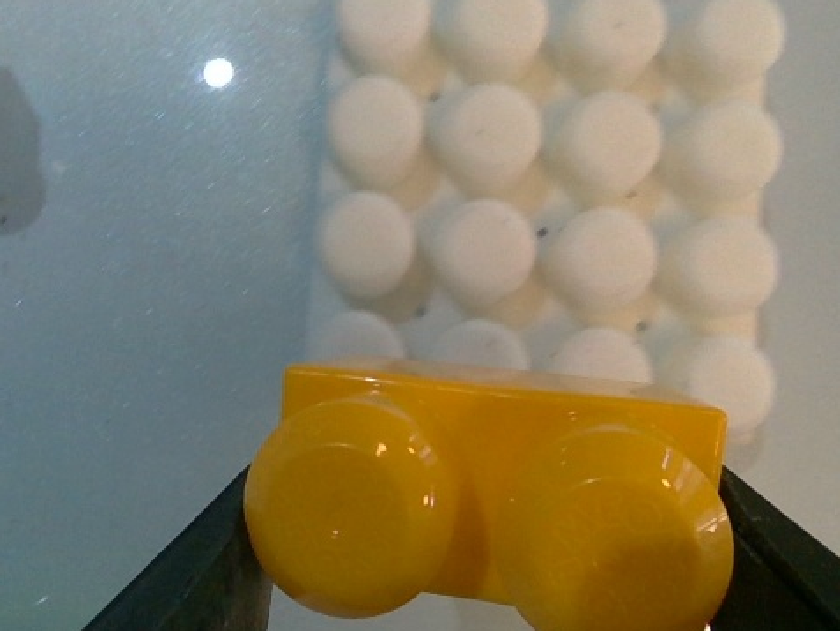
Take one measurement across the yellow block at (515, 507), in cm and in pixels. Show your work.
Actual size ≈ 5.5 cm
Edge pixels: (252, 470), (732, 538)
Apparent size = sqrt((732 - 252)^2 + (538 - 470)^2) = 485 px
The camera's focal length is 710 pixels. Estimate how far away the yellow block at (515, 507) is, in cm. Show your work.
Depth = focal length * actual size / apparent size = 710 * 5.5 / 485 = 8.1 cm
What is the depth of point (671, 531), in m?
0.075
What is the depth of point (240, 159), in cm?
20.9
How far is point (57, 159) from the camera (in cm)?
21.1
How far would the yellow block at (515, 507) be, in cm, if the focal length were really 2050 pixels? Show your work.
Depth = focal length * actual size / apparent size = 2050 * 5.5 / 485 = 23.2 cm
